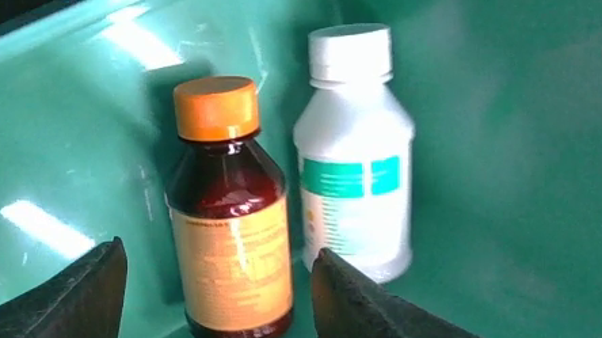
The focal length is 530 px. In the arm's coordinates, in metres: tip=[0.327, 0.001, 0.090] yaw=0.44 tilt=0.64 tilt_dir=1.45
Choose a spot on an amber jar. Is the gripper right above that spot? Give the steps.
Amber jar: at (227, 188)
Spot straight below the gripper: (174, 208)
Gap right in the image ~ 0.016 m
Gap up in the image ~ 0.009 m
Image right, in the arm's axes = (cos(yaw), sin(yaw)) = (cos(0.44), sin(0.44)) = (0.905, 0.426)
Image up, in the arm's axes = (-sin(yaw), cos(yaw)) = (-0.426, 0.905)
Move = gap right * image right + gap up * image up = 0.016 * (0.905, 0.426) + 0.009 * (-0.426, 0.905) = (0.011, 0.015) m
New position = tip + move = (0.327, 0.001) + (0.011, 0.015) = (0.338, 0.016) m
Length of the move = sqrt(0.011**2 + 0.015**2) = 0.019 m
Lined up (within 0.02 m)? 0.019 < 0.02, so yes
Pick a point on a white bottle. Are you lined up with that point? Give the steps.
White bottle: at (354, 129)
Spot straight below the gripper: (174, 208)
Gap right in the image ~ 0.066 m
Gap up in the image ~ 0.024 m
Image right, in the arm's axes = (cos(yaw), sin(yaw)) = (cos(0.44), sin(0.44)) = (0.905, 0.426)
Image up, in the arm's axes = (-sin(yaw), cos(yaw)) = (-0.426, 0.905)
Move = gap right * image right + gap up * image up = 0.066 * (0.905, 0.426) + 0.024 * (-0.426, 0.905) = (0.050, 0.050) m
New position = tip + move = (0.327, 0.001) + (0.050, 0.050) = (0.377, 0.051) m
Length of the move = sqrt(0.050**2 + 0.050**2) = 0.071 m
Lined up (within 0.02 m)? 0.071 >= 0.02, so no
